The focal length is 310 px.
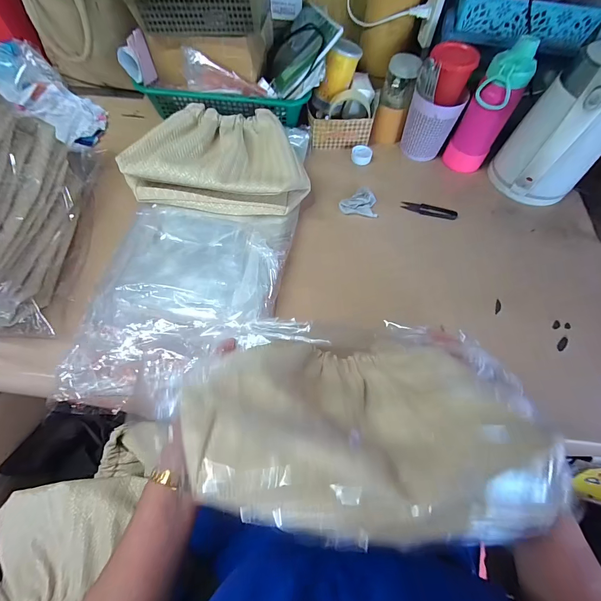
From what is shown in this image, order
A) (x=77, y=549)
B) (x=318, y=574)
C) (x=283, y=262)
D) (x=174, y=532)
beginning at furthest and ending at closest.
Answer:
(x=77, y=549) → (x=283, y=262) → (x=174, y=532) → (x=318, y=574)

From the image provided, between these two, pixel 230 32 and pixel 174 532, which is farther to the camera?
pixel 230 32

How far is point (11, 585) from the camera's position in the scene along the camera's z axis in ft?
1.758

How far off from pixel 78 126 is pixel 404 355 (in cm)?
78.9

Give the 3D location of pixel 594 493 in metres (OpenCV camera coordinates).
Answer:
(0.430, 0.283, 0.448)

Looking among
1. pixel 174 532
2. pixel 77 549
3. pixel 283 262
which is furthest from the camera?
pixel 77 549

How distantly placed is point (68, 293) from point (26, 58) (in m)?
0.572

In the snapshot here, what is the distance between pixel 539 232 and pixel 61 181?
847 mm

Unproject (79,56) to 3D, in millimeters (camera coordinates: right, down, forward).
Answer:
(-448, -494, 621)

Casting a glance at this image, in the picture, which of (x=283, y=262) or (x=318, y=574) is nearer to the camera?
(x=318, y=574)

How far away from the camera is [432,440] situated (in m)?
0.260

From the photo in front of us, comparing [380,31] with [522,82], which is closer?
[522,82]

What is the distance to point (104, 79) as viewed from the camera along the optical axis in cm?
69.1

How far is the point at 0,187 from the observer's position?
0.413 m

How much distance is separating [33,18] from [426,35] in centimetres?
73.1

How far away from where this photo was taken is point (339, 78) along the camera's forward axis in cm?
61.1

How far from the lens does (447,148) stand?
0.639 meters

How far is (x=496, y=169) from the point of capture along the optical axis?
2.065ft

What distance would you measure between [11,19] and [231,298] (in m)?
0.763

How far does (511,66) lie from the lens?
1.579ft

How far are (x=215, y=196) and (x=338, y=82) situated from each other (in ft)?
1.163

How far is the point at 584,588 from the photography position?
0.268 metres

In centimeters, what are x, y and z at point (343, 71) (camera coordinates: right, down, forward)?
(8.4, -44.8, 59.9)
